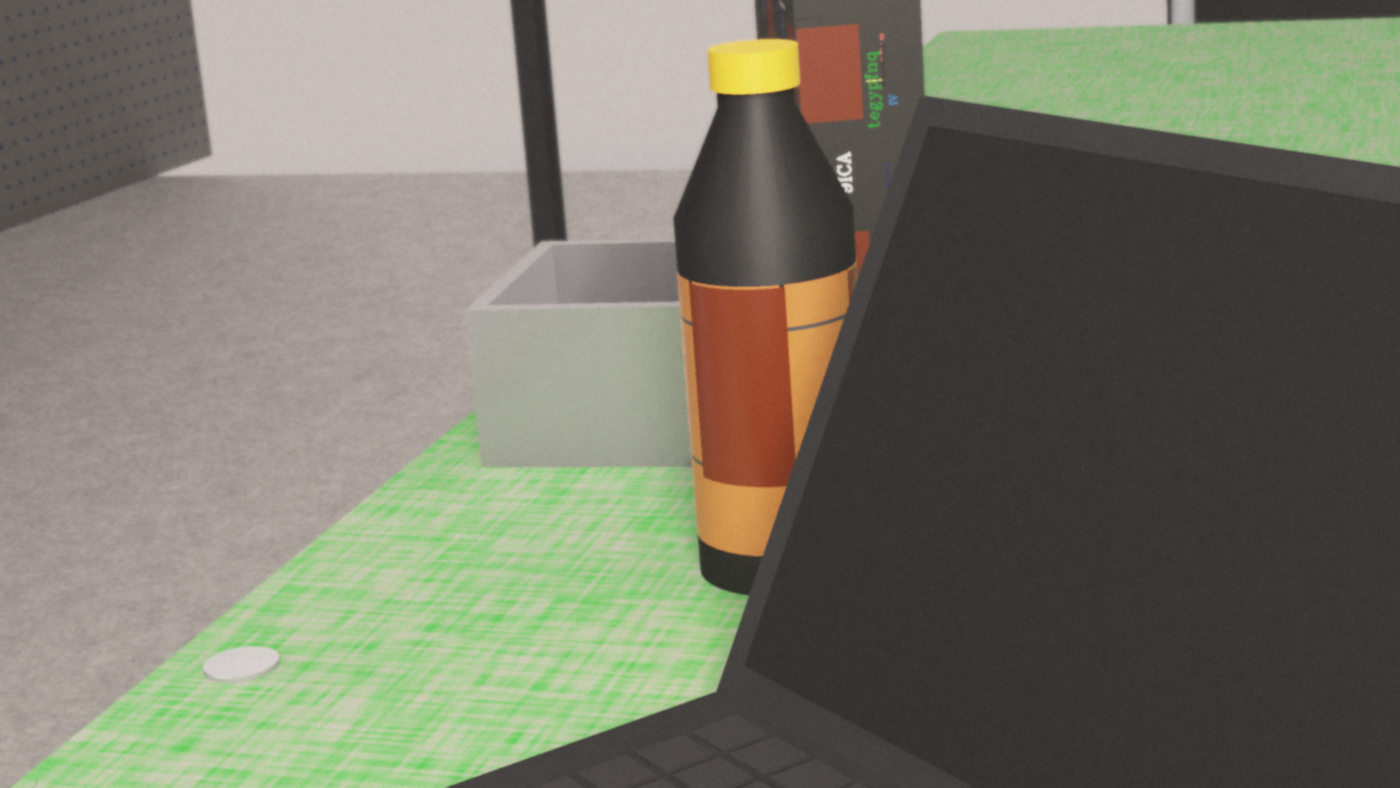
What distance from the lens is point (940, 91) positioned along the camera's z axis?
66.83 inches

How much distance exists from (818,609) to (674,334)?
26.1 centimetres

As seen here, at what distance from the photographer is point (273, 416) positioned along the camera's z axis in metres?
3.826

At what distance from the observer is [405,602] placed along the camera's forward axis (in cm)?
77.4

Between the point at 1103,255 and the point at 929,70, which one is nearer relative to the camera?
the point at 1103,255

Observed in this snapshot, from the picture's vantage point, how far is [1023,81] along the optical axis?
67.48 inches

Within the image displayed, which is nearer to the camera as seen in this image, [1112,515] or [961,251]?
[1112,515]

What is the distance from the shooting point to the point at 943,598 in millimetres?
595

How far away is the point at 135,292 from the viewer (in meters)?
4.788

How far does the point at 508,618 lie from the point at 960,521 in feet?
0.692

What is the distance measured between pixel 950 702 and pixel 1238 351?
121 mm

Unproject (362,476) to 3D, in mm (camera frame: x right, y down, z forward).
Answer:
(-532, 130, 3479)

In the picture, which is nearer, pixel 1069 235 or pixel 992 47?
pixel 1069 235

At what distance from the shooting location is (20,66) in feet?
18.243

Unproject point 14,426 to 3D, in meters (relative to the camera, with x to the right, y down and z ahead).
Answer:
(-1.204, 0.057, 3.881)

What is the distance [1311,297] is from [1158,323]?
0.151 feet

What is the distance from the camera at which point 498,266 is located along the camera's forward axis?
477.6 centimetres
